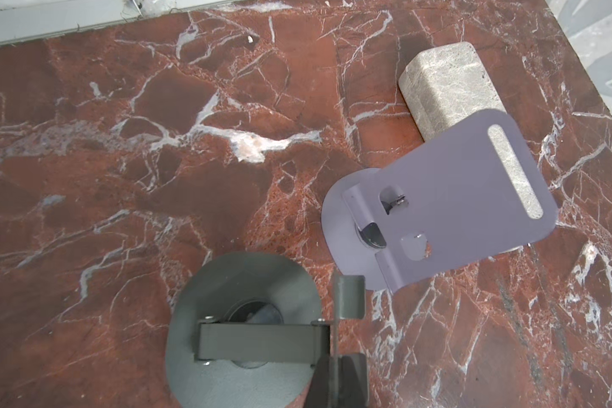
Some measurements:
required lateral move for the grey stand located at 214,379:
Left.
finger alignment to the stone block located at 448,83:
Right by 87mm / up by 69mm.
TCP to the stone block located at 448,83 along tool axis:
179mm.
measured depth of the grey stand located at 214,379:
145mm.
